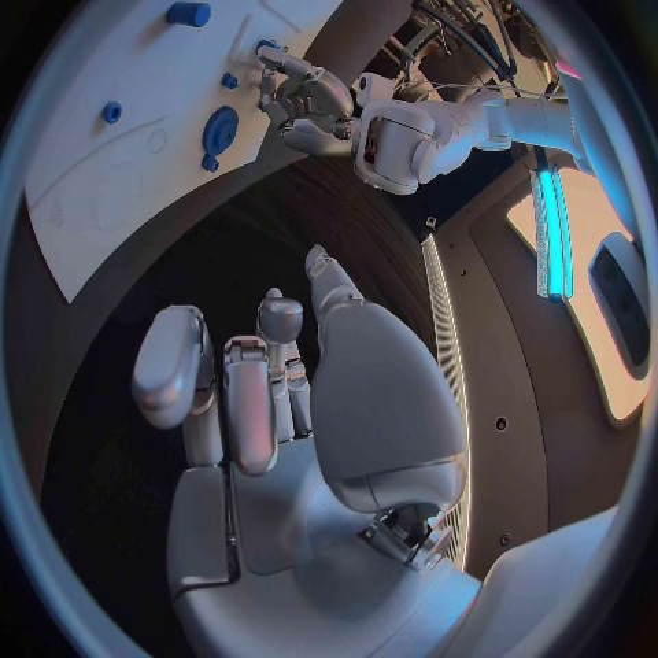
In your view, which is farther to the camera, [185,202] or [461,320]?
[461,320]

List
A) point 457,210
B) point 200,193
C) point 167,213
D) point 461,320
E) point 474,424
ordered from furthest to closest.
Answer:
point 457,210 → point 461,320 → point 474,424 → point 200,193 → point 167,213

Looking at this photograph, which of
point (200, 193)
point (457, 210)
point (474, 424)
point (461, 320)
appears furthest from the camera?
point (457, 210)

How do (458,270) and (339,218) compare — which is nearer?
(339,218)

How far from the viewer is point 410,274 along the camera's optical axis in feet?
6.146

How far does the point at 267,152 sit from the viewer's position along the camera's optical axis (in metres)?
0.367

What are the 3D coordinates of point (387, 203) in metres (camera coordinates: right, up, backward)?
(0.903, 1.433, -2.338)

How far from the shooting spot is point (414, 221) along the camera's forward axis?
2.645 metres

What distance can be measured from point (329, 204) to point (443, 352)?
148.4 cm

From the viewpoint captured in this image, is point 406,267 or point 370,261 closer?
point 370,261

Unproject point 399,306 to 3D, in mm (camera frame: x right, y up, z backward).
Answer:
(621, 145, -1449)

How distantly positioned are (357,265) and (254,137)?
1.052 meters

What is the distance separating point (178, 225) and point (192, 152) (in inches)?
4.68

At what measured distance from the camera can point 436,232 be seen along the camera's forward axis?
8.303ft

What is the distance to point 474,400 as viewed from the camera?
43.97 inches

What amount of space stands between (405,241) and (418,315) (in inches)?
38.97

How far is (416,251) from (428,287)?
19.66 inches

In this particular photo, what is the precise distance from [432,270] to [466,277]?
0.605 meters

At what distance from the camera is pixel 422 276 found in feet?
7.111

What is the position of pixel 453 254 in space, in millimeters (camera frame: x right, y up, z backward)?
(1694, 781, -2017)

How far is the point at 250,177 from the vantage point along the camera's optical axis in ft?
1.241

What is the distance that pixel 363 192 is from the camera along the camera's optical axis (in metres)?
1.881

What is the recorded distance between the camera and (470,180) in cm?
187.2
